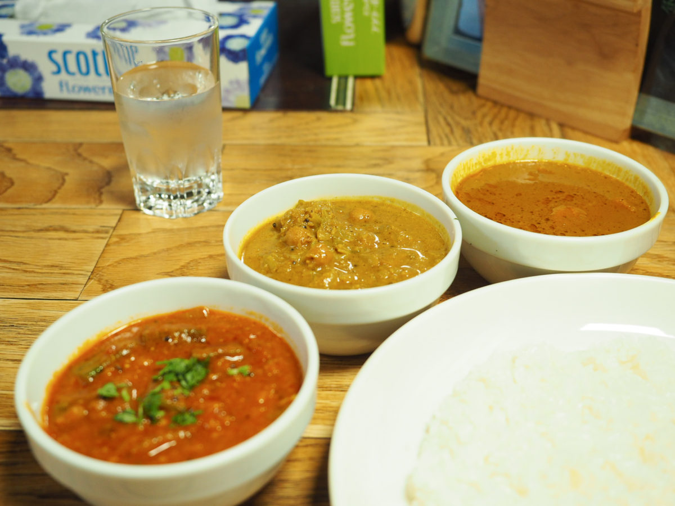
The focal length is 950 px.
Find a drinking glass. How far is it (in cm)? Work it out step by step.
Location: (167, 107)
Opposite edges: (155, 7), (183, 216)
Size in the image = √((183 - 155)² + (216 - 7)²) = 211 px
Physical size ≈ 12.6 cm
Distance = focal length · physical size / size in the image = 950 · 12.6 / 211 = 56.7 cm
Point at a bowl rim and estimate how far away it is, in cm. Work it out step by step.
Location: (171, 468)
Opposite edges: (17, 414), (316, 370)
Size in the image = √((316 - 17)² + (414 - 370)²) = 302 px
Physical size ≈ 11.7 cm
Distance = focal length · physical size / size in the image = 950 · 11.7 / 302 = 36.8 cm
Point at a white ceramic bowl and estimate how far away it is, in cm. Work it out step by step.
Location: (358, 305)
Opposite edges: (229, 218), (437, 299)
Size in the image = √((437 - 229)² + (299 - 218)²) = 223 px
Physical size ≈ 10.6 cm
Distance = focal length · physical size / size in the image = 950 · 10.6 / 223 = 45.2 cm
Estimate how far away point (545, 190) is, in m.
0.54
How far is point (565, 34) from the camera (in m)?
0.68
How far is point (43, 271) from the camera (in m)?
0.54
